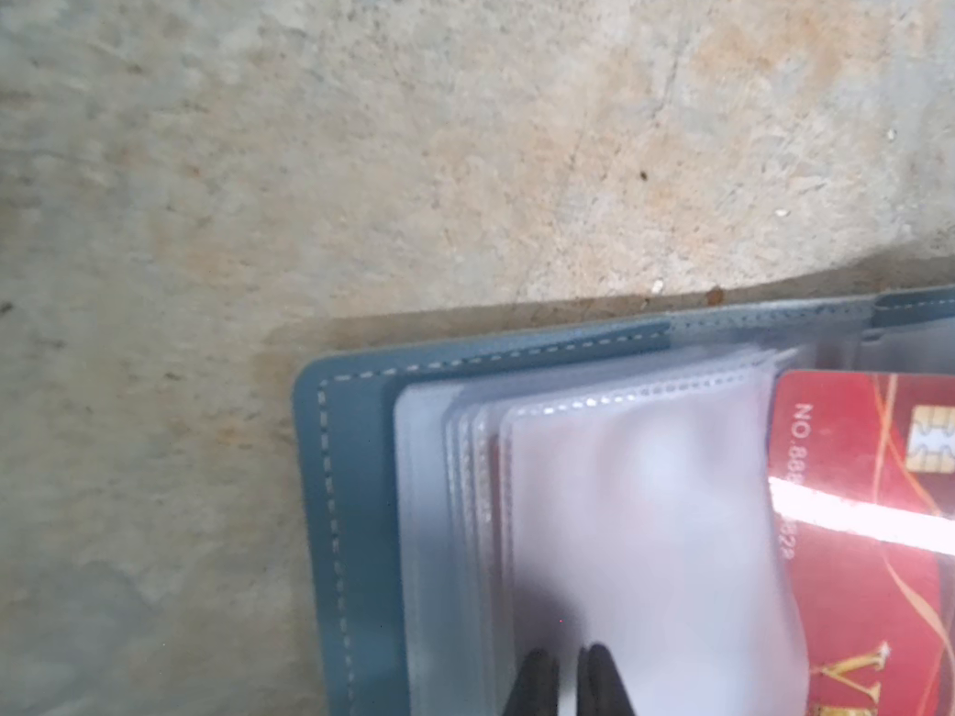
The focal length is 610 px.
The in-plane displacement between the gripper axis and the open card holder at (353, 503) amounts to 29 millimeters left and 27 millimeters up.
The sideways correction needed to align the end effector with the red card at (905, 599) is 62 millimeters right.
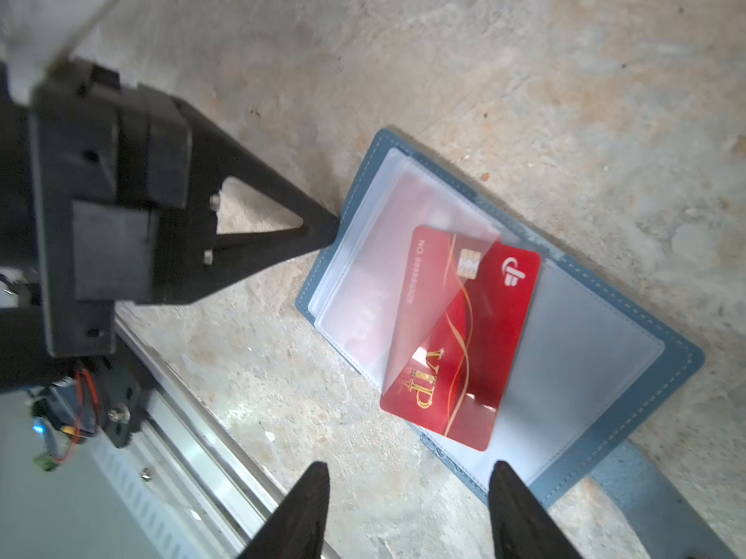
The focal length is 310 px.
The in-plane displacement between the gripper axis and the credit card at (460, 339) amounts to 27 millimeters right and 11 millimeters up.
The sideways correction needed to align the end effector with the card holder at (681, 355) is 102 millimeters right.
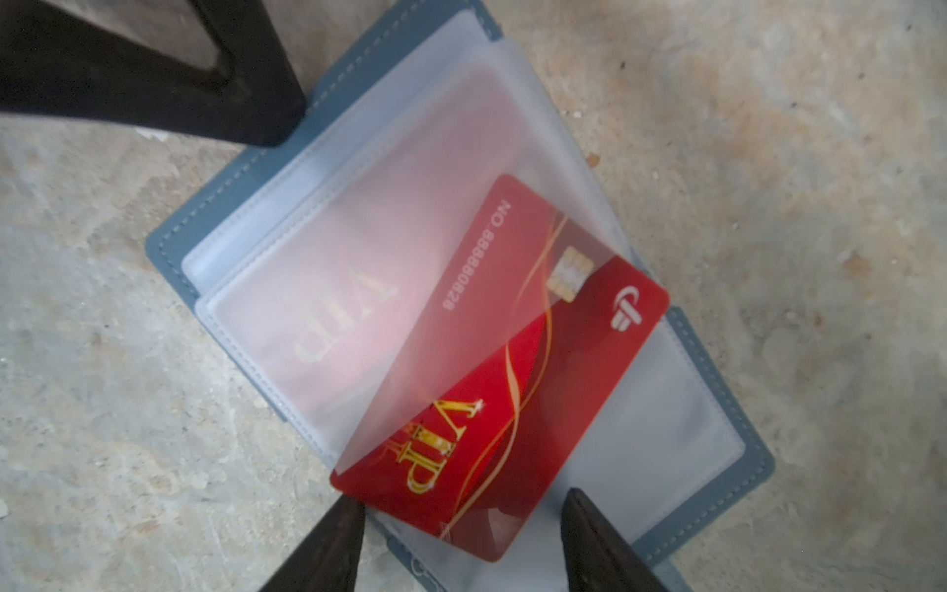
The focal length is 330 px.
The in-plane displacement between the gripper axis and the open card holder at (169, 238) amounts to 76 millimeters left and 66 millimeters up.
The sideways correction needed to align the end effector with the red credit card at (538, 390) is 23 millimeters right.
